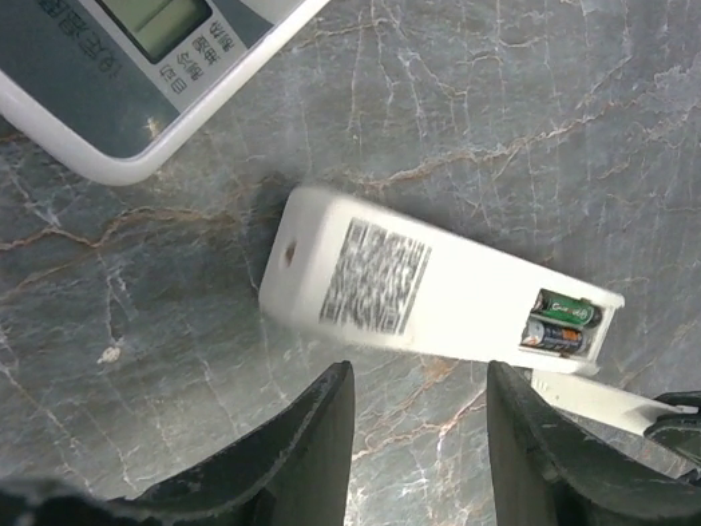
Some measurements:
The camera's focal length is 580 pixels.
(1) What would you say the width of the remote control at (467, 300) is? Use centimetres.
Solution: 3 centimetres
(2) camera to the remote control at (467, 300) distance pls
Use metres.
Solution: 0.17 metres
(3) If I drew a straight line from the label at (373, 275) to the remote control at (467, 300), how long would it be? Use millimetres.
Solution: 37 millimetres
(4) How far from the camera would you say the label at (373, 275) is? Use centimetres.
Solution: 15 centimetres
